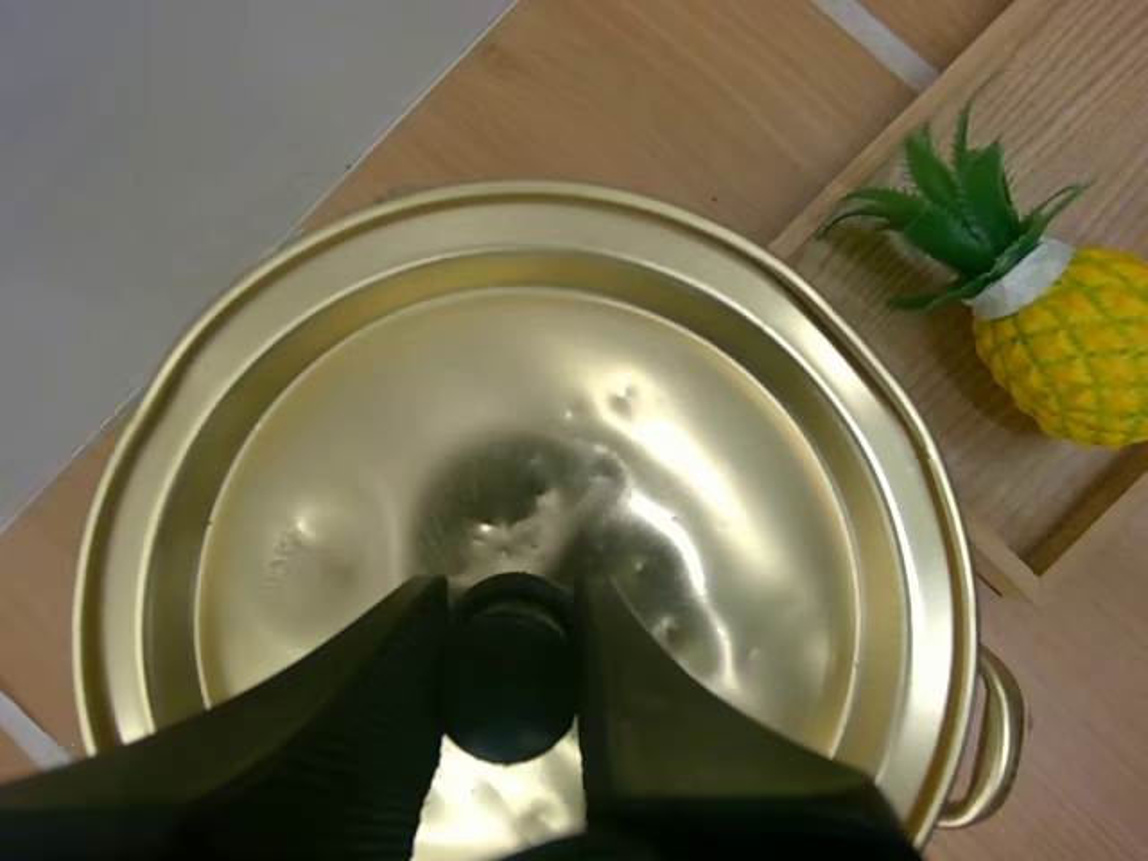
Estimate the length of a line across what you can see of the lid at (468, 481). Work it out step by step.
Actual size ≈ 15.8 cm
Edges: (120, 445), (959, 534)
Size in the image = √((959 - 120)² + (534 - 445)²) = 844 px
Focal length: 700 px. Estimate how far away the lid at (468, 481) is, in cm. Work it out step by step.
Distance from the camera = focal length · actual size / size in the image = 700 · 15.8 / 844 = 13.1 cm
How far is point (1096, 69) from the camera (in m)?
0.270
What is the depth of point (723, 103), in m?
0.285
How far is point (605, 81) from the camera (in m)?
0.287
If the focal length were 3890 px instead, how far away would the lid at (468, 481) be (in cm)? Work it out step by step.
Distance from the camera = focal length · actual size / size in the image = 3890 · 15.8 / 844 = 72.8 cm
